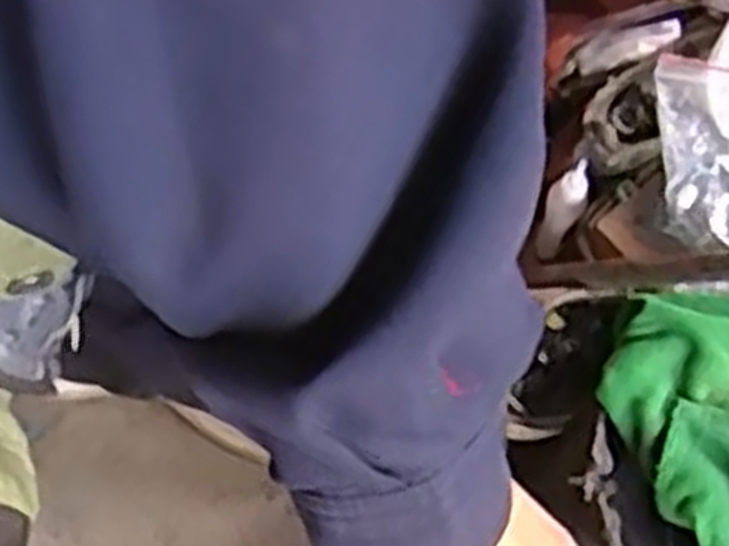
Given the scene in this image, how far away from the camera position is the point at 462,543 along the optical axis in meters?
0.403

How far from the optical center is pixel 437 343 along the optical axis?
0.323 meters

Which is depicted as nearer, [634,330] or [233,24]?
[233,24]

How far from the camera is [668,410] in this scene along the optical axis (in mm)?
587

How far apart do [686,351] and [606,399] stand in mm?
47

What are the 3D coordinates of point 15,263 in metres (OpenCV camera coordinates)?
(-0.112, -0.003, 0.384)

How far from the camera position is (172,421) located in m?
0.675

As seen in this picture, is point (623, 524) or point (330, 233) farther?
point (623, 524)

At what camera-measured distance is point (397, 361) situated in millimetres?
326

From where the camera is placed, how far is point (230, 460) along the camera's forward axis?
2.191ft

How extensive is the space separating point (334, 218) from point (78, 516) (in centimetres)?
39.8

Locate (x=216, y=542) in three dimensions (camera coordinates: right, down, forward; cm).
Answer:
(-8.2, 14.9, 65.7)

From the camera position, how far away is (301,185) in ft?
1.029

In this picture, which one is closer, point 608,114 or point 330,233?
point 330,233

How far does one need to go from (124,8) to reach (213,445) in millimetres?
431

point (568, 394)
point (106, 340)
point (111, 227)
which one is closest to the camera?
point (111, 227)

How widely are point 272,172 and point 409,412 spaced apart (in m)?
0.087

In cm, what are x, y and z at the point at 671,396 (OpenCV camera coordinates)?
(15.4, 6.2, 59.0)

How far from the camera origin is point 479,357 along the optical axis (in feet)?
1.161

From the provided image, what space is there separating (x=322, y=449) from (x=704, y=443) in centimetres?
29.0

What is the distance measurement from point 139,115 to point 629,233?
1.355 feet

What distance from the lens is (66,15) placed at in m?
0.268

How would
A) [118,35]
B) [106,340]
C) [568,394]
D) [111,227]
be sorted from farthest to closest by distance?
[568,394] → [106,340] → [111,227] → [118,35]
